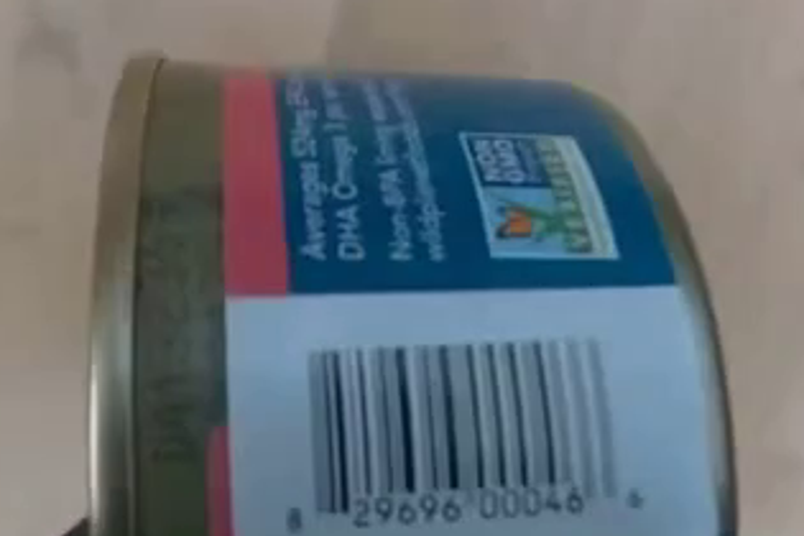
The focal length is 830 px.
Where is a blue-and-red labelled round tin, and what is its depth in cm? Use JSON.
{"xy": [414, 509], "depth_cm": 5.9}
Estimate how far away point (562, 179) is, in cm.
7.0
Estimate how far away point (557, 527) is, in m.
0.06
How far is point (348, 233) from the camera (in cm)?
6.4
